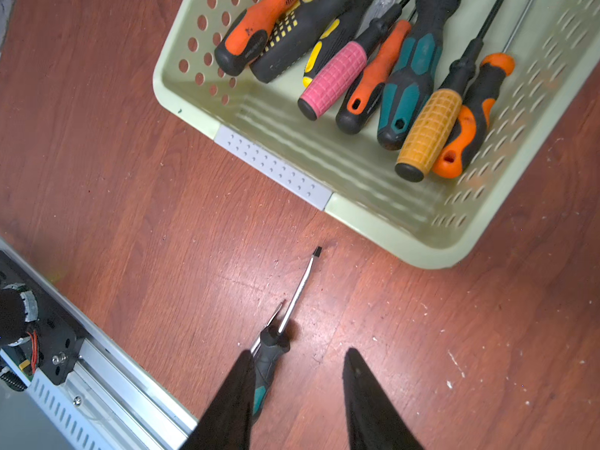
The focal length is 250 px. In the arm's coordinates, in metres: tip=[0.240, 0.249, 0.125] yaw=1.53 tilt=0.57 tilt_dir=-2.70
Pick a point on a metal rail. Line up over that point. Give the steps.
Metal rail: at (109, 385)
Where the gripper would land: (346, 294)
Offset right in the image: about -0.266 m
Offset up in the image: about -0.115 m
Image right, in the arm's axes = (cos(yaw), sin(yaw)) = (cos(1.53), sin(1.53)) = (0.041, 0.999)
Image up, in the arm's axes = (-sin(yaw), cos(yaw)) = (-0.999, 0.041)
Move = offset right * image right + offset up * image up = -0.266 * (0.041, 0.999) + (-0.115) * (-0.999, 0.041) = (0.104, -0.270) m
New position = tip + move = (0.240, 0.249) + (0.104, -0.270) = (0.344, -0.021) m
Distance to move = sqrt(0.104^2 + (-0.270)^2) = 0.289 m
Lined up before moving (within 0.02 m)? 0.289 >= 0.02, so no
